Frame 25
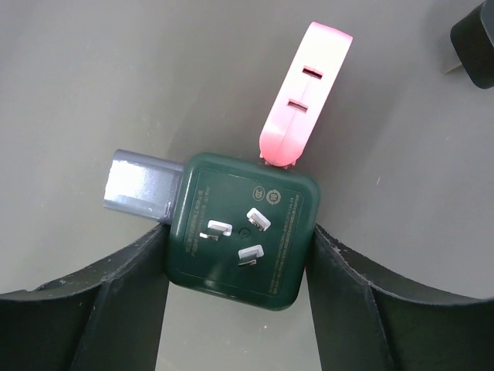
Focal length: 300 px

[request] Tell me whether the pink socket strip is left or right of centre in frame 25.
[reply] right
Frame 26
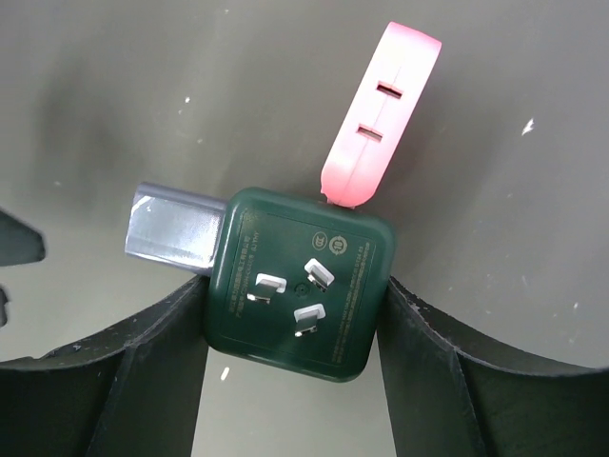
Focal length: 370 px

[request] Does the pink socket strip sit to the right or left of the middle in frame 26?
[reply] right
